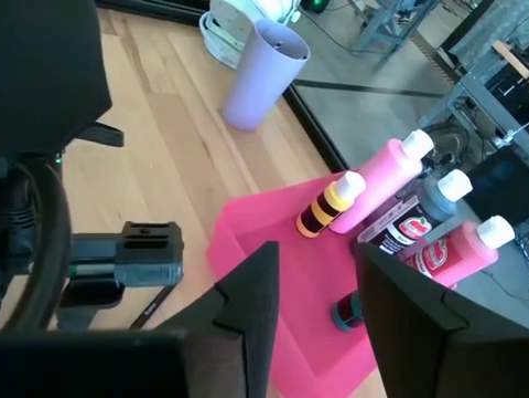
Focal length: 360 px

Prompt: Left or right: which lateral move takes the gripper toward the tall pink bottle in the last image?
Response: Right.

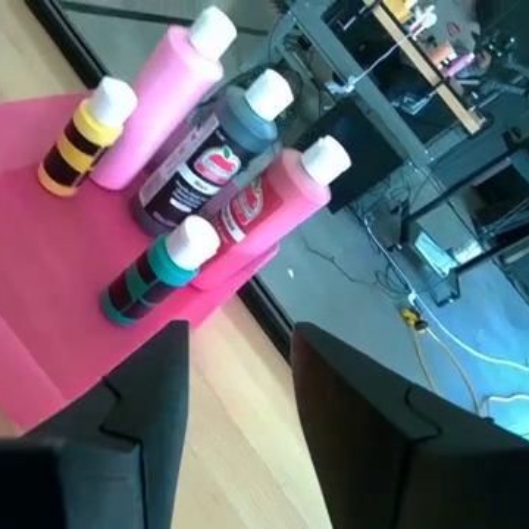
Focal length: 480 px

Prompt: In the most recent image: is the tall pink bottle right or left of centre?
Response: Left.

